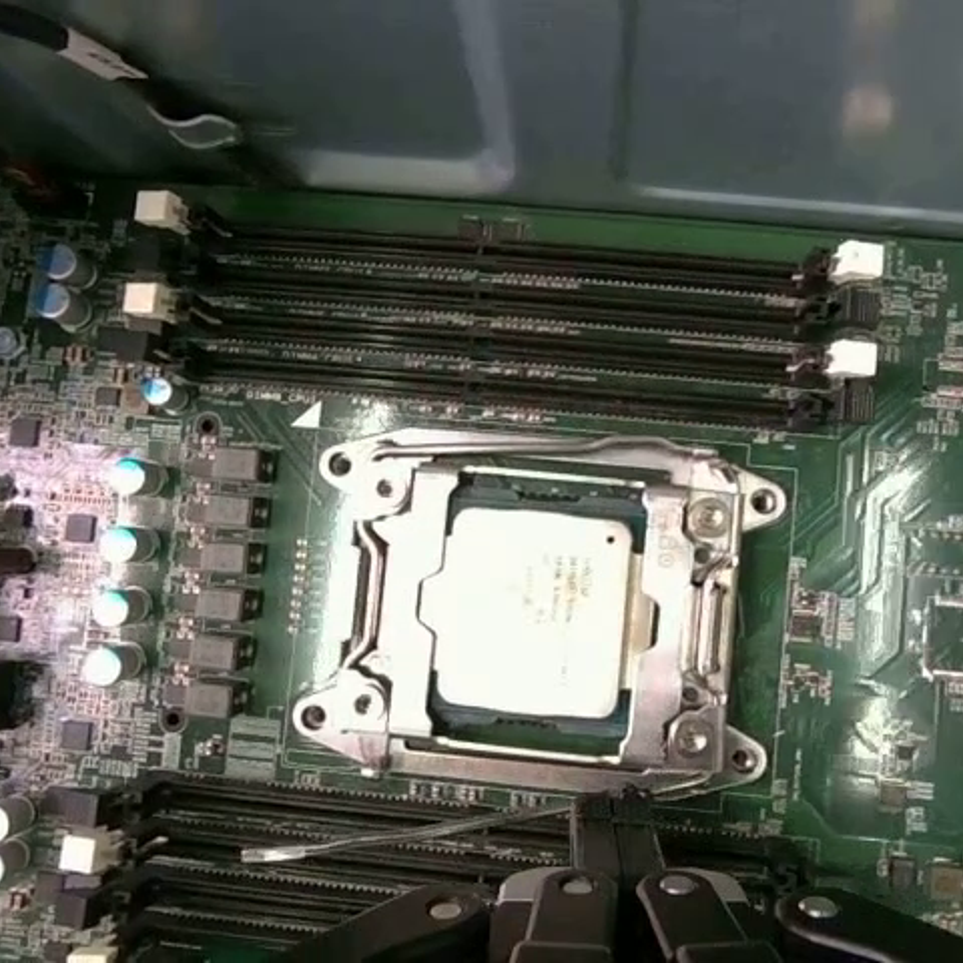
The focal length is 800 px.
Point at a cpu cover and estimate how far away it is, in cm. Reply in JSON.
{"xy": [685, 582], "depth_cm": 16.7}
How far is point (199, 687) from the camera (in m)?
0.169
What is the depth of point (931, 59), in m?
0.121
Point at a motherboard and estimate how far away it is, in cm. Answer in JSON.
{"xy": [955, 604], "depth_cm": 17.2}
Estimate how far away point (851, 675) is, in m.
0.171
